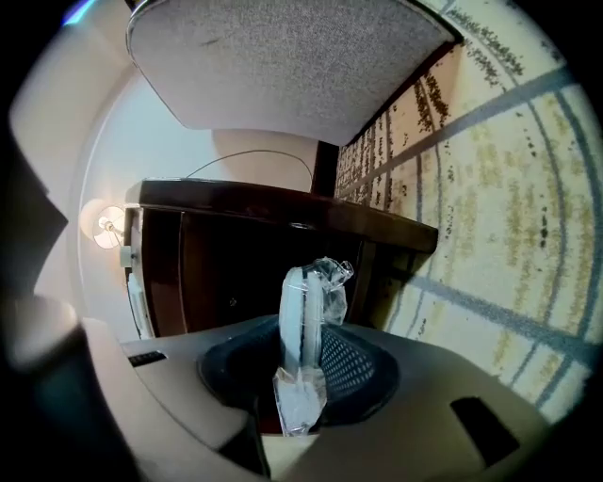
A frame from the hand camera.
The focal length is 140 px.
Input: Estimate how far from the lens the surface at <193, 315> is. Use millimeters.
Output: 132 mm
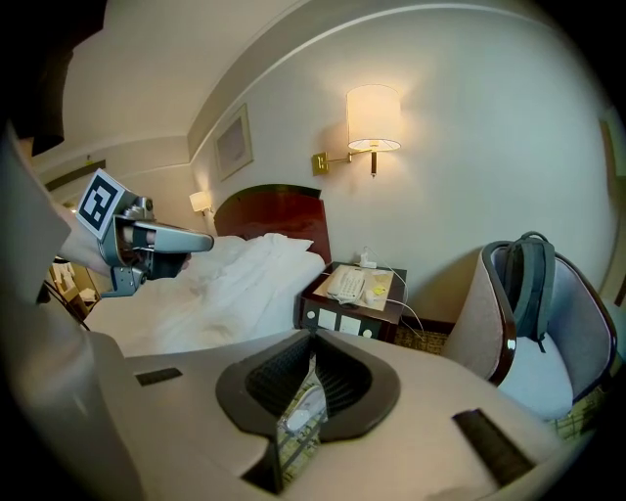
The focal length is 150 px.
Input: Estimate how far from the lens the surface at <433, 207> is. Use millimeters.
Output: 620 mm
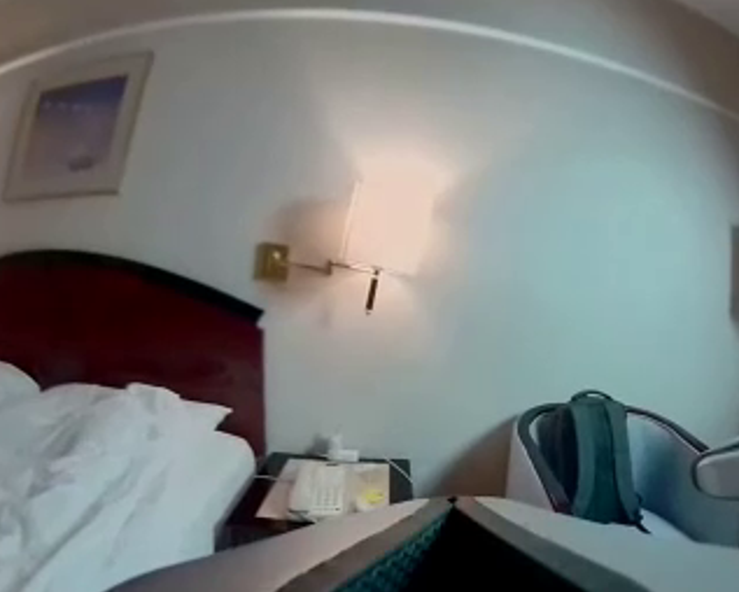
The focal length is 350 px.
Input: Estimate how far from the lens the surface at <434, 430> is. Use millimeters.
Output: 1231 mm
